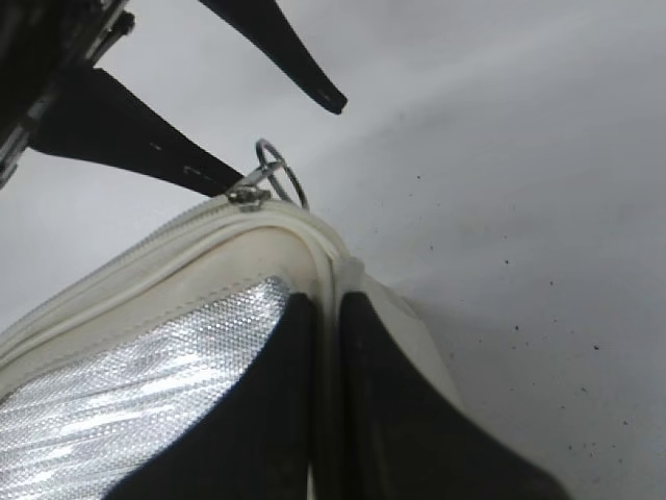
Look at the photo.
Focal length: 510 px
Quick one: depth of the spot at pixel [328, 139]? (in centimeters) 29.4 cm
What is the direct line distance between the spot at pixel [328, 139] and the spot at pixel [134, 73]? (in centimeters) 16.3 cm
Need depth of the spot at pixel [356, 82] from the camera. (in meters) 0.298 m
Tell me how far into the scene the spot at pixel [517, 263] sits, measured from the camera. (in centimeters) 24.1 cm
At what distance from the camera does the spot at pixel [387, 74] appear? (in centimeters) 29.3 cm
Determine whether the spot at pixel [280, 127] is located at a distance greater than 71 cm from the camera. No
